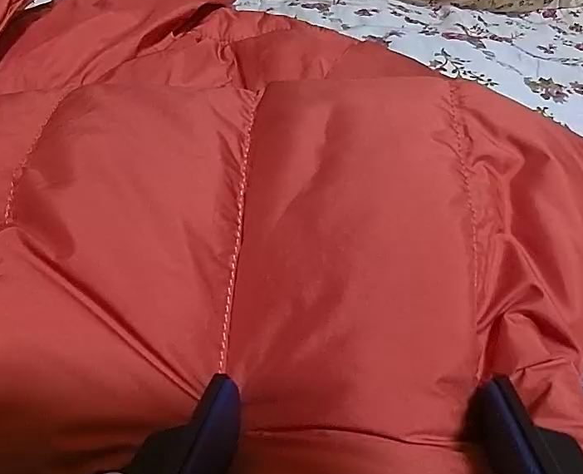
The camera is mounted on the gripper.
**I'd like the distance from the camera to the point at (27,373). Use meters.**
Its depth is about 0.103m.

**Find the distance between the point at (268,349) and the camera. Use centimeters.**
Around 11.6cm.

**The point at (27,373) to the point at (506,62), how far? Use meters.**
Looks like 0.284m.

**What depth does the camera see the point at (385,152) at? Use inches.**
The point at (385,152) sits about 5.5in away.

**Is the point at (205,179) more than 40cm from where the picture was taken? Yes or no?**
no

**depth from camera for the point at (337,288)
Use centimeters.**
Maybe 11.9cm.

